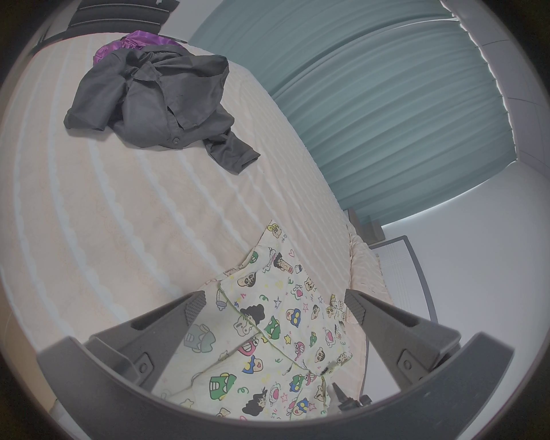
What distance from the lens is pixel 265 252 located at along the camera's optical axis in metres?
0.306

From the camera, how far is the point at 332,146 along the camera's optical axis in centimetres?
123.7

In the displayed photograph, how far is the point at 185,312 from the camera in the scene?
0.068 m

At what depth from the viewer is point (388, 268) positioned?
0.949 m

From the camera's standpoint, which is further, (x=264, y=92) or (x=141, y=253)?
(x=264, y=92)

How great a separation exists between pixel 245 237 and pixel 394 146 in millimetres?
1499

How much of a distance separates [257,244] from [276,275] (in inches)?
3.40

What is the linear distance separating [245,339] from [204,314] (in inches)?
3.60

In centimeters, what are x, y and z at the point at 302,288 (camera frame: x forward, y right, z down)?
(38.0, 7.9, 18.6)

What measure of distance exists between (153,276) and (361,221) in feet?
6.042

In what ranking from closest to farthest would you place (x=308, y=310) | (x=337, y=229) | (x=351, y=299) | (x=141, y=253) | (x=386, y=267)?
1. (x=351, y=299)
2. (x=141, y=253)
3. (x=308, y=310)
4. (x=337, y=229)
5. (x=386, y=267)

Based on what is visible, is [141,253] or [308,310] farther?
[308,310]

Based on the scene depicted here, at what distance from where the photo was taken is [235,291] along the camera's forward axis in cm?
24.1

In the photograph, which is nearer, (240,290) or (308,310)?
(240,290)

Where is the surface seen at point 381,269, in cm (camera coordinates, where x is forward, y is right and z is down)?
(98.5, 85.6, 39.7)

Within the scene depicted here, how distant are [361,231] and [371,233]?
11.3 cm

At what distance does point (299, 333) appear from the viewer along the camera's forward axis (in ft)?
1.007

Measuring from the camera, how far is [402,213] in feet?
4.231

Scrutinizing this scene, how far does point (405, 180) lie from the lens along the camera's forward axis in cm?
111.4

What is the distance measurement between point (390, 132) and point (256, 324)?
1591 millimetres

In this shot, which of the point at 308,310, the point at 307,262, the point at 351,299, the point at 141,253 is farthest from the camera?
the point at 307,262

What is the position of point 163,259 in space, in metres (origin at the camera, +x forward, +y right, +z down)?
(0.177, -0.158, 0.056)

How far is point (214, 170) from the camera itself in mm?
307
